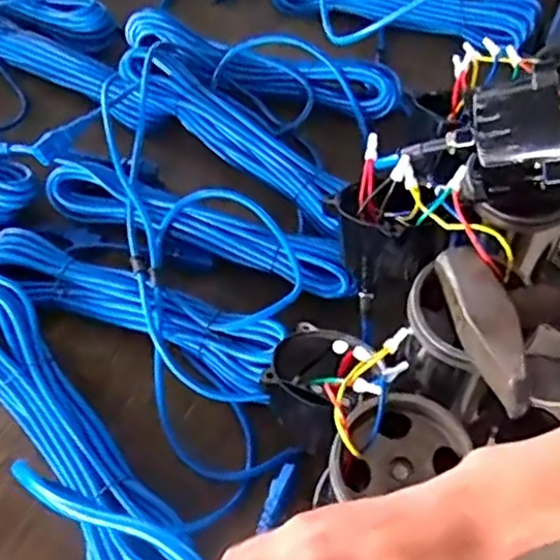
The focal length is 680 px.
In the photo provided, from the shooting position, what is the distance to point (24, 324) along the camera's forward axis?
2.095 feet

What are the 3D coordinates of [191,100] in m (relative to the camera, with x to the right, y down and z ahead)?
(-0.100, -0.202, 0.762)

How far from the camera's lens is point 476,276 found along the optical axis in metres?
0.47

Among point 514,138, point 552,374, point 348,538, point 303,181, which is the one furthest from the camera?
point 552,374

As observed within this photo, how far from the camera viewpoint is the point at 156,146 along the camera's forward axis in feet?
2.68

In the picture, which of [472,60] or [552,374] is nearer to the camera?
[472,60]

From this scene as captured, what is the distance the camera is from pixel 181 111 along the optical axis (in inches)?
30.19

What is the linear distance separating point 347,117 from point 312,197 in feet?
0.50

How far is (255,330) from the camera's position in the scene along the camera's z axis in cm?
63.3

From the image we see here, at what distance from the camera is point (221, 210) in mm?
698

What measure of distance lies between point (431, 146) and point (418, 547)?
29.8cm

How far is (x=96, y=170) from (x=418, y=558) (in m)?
0.56

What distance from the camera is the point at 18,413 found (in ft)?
2.00

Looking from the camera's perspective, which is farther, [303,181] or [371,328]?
[303,181]

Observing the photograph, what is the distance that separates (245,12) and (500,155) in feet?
2.01

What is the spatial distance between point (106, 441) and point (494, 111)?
41.6 cm

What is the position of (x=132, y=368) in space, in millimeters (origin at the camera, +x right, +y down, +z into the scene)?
(-149, 89, 692)

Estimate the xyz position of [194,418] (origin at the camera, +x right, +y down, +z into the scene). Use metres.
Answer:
(-0.083, 0.136, 0.669)

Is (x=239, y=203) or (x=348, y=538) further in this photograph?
(x=239, y=203)

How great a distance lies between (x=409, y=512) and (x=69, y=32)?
80.1 centimetres

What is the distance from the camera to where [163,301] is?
0.65 m

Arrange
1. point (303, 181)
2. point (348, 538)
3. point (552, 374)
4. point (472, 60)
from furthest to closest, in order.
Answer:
point (552, 374)
point (303, 181)
point (472, 60)
point (348, 538)

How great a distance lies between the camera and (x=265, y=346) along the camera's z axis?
24.76 inches
